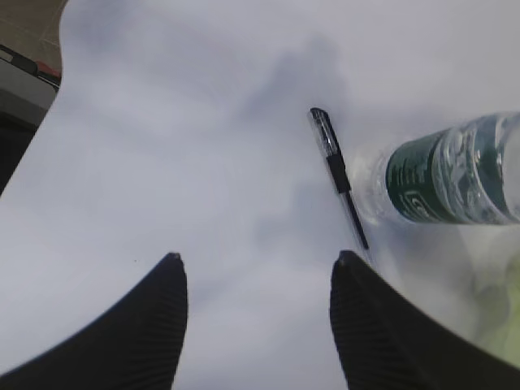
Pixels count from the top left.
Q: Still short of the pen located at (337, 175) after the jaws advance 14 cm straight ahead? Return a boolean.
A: true
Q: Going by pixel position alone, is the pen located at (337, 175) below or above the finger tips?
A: above
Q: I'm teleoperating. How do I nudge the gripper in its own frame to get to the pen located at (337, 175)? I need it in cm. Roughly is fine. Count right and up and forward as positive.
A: [7, -5, 18]
